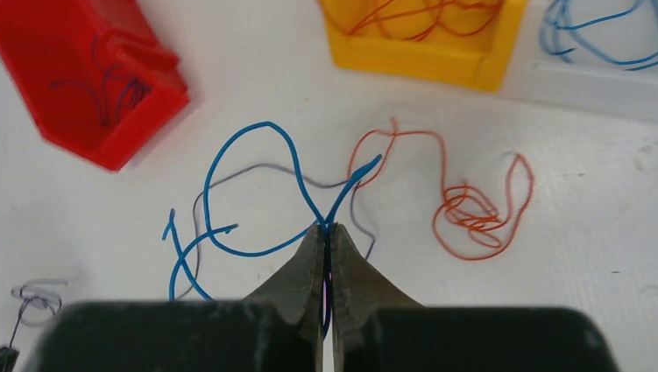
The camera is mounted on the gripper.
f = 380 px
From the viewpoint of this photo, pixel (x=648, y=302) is 25.2 cm away.
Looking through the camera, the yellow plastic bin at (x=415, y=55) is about 25.1 cm away.
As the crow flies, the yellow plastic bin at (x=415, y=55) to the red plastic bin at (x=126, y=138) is 27.3 cm.
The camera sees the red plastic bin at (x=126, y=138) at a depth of 35.6 cm.
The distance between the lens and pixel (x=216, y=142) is 36.6 cm.
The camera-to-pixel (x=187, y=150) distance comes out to 38.0 cm.
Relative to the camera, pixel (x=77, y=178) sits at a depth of 44.0 cm.
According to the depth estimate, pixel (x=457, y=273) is 29.6 cm from the camera.
